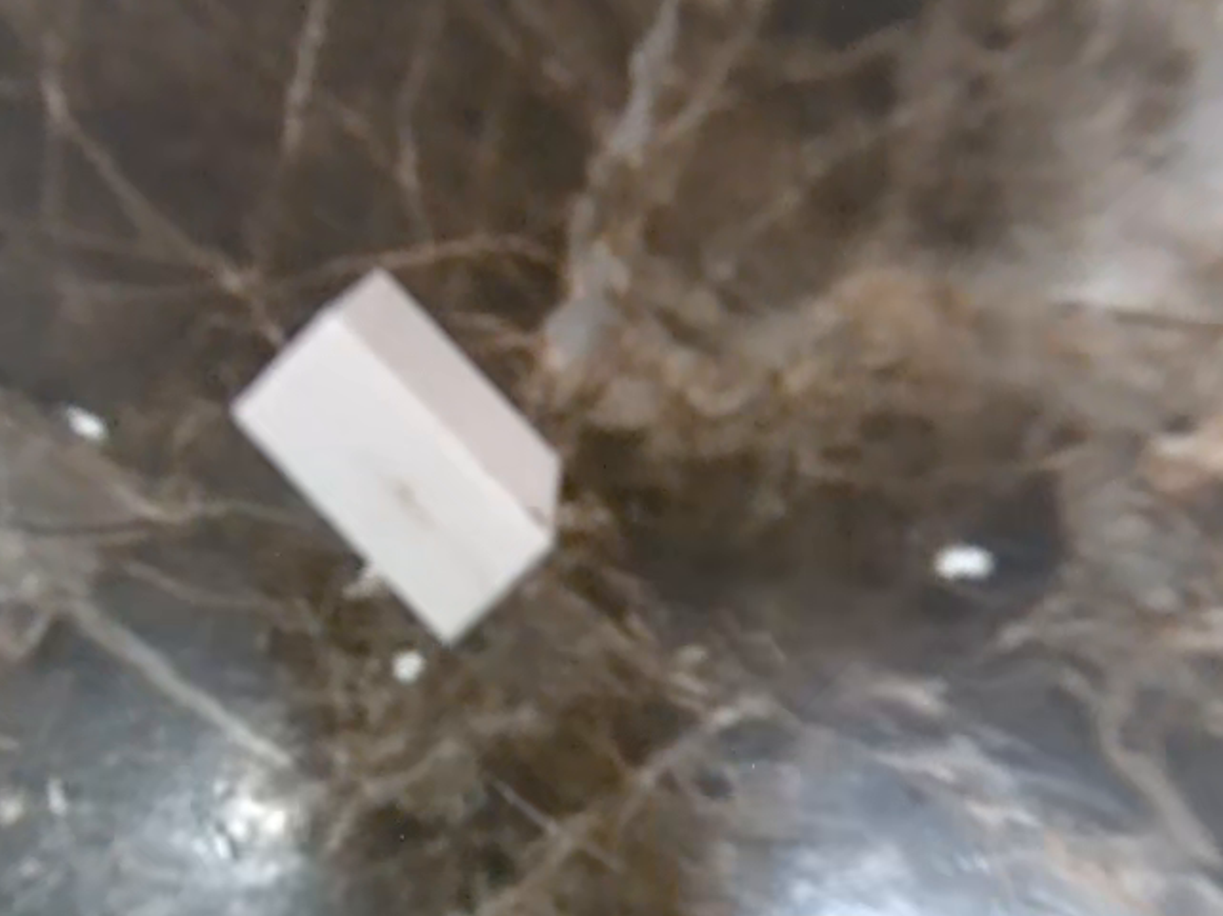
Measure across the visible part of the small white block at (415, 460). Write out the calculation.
Real span ≈ 1.6 cm
Edges: (295, 333), (525, 577)
Apparent span = √((525 − 295)² + (577 − 333)²) = 335 px
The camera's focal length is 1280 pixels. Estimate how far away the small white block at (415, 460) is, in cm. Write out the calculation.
Distance from the camera = focal length × real span / apparent span = 1280 × 1.6 / 335 = 6.1 cm
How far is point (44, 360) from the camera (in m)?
0.081
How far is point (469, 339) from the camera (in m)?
0.081
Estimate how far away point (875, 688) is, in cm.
9.1
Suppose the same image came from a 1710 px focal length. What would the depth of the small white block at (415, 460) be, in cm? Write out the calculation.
Distance from the camera = focal length × real span / apparent span = 1710 × 1.6 / 335 = 8.2 cm
